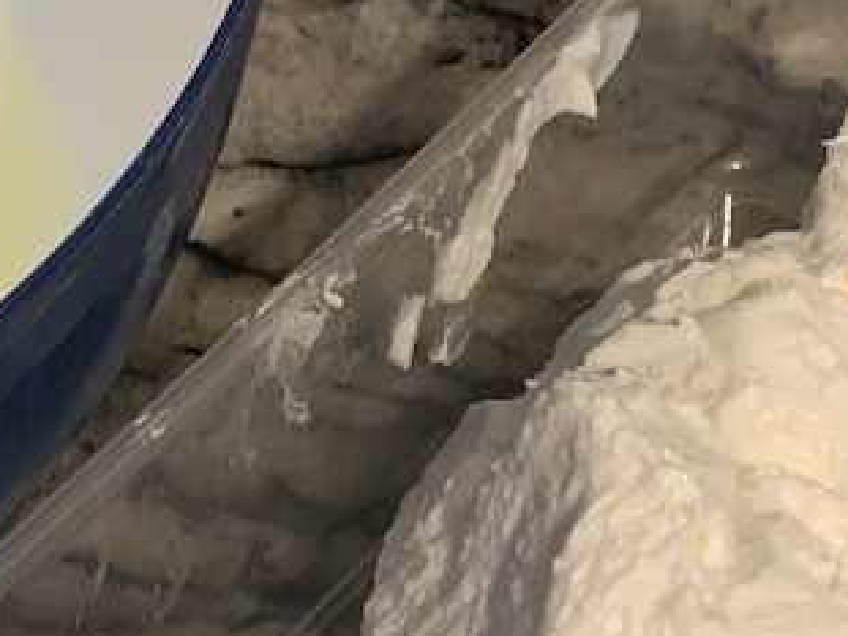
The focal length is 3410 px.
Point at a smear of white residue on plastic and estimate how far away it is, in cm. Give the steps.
Pixel: (505, 170)
Edges: (402, 367), (620, 12)
Size in pixels = sqrt((620 - 402)^2 + (367 - 12)^2) = 417 px
Actual size: about 6.9 cm
Distance = focal length * actual size / size in pixels = 3410 * 6.9 / 417 = 56.4 cm
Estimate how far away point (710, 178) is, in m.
0.592
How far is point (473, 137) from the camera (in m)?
0.555
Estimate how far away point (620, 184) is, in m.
0.586
